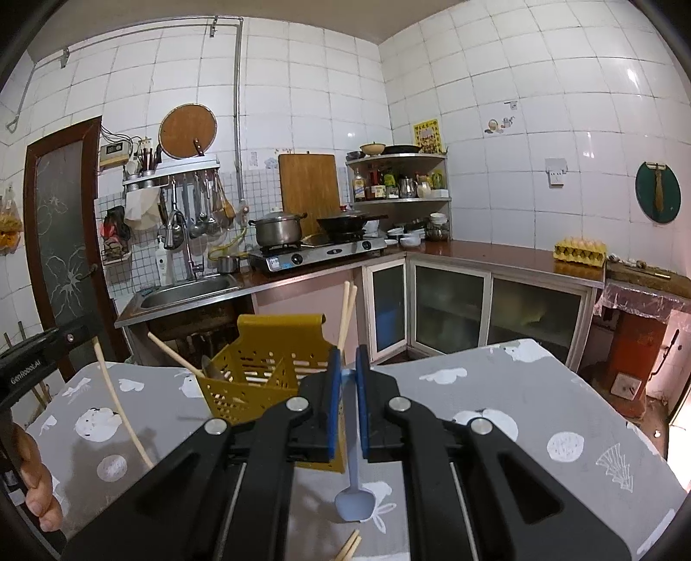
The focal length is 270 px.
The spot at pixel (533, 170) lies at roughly 121.8 cm from the camera.
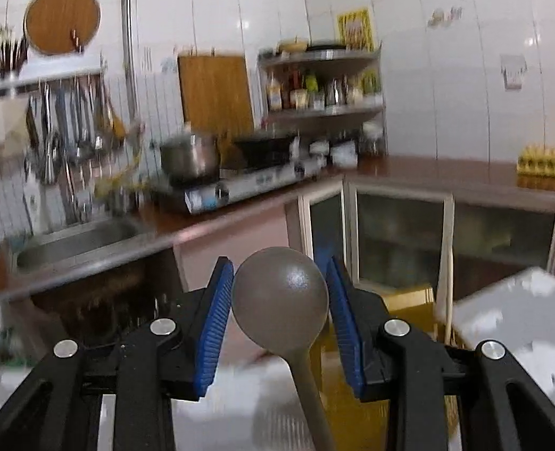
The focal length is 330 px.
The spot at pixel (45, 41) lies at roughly 96.5 cm from the camera.
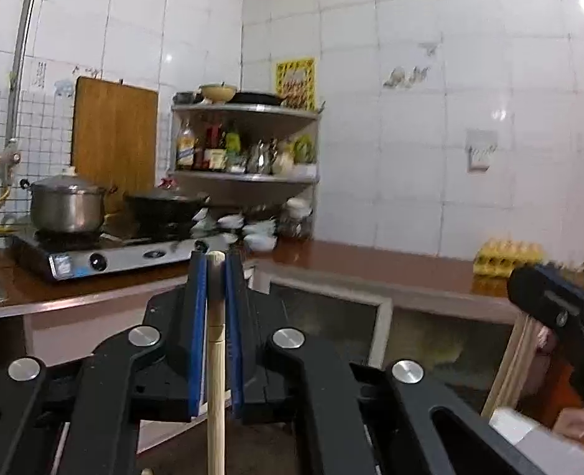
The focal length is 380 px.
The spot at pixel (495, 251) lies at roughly 134.9 cm from the camera.
